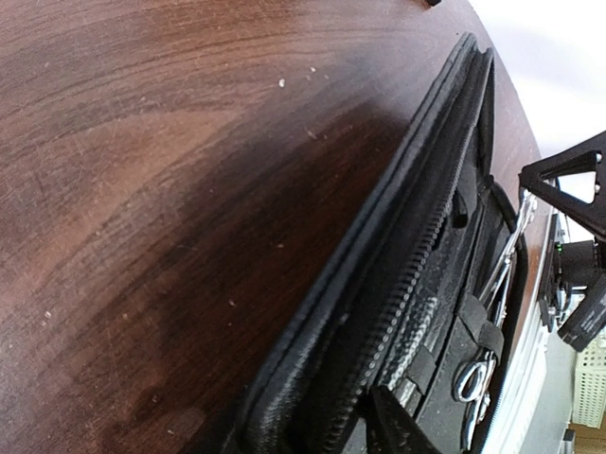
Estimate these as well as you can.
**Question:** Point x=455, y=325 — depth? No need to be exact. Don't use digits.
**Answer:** One hundred fifty-nine millimetres.

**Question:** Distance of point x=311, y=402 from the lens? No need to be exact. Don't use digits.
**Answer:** Seventy-five millimetres.

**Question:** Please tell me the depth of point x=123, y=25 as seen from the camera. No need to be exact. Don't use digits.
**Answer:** Eighty-three millimetres.

